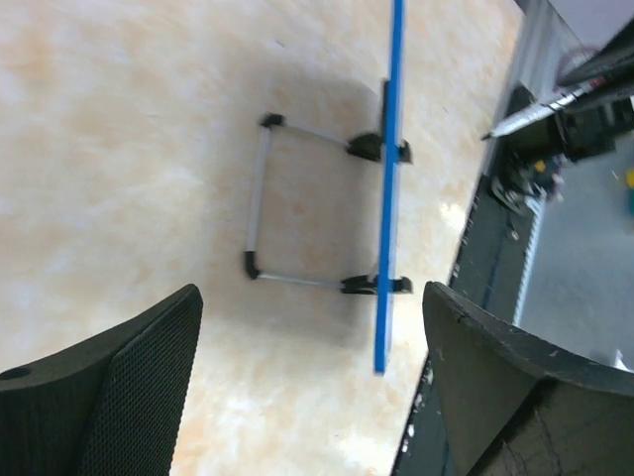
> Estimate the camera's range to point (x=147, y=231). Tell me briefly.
Roughly 33.9 centimetres from the viewpoint.
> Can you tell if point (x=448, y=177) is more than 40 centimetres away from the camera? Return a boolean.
true
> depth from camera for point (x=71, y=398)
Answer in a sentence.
It's about 6.7 centimetres away.
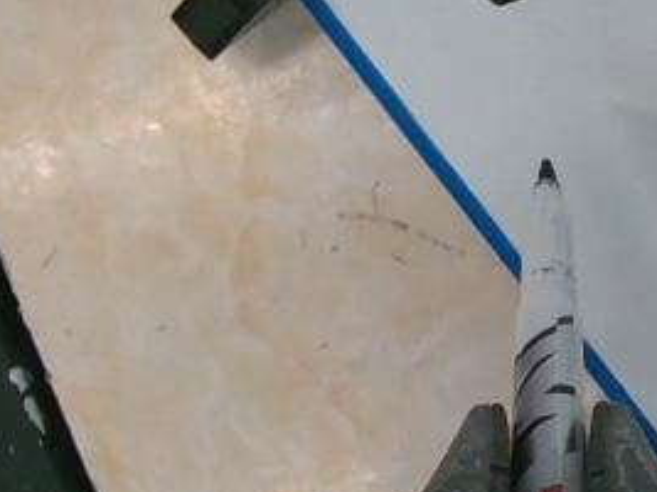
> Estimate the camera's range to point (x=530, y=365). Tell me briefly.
Roughly 14.4 centimetres from the viewpoint.
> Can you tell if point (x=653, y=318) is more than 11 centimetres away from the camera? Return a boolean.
true
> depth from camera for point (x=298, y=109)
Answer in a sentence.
It's about 27.0 centimetres away.
